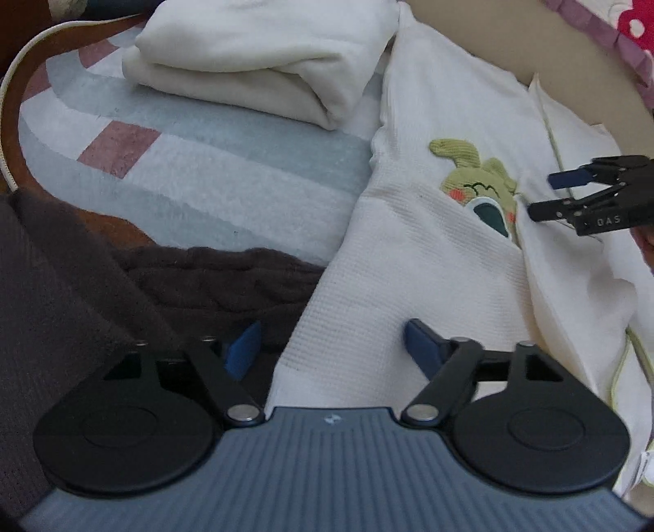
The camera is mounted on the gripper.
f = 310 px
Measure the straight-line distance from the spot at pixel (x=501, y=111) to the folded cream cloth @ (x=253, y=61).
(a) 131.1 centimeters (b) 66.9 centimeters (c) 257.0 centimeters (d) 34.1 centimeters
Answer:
d
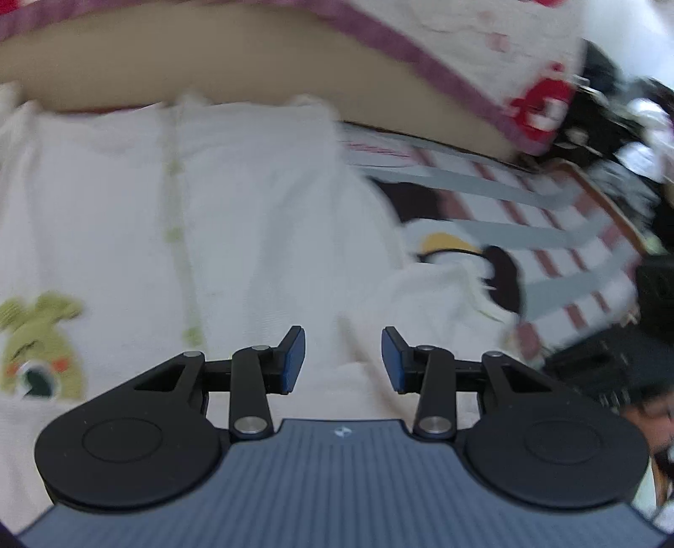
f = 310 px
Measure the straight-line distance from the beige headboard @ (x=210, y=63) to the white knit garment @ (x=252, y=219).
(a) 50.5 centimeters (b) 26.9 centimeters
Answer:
b
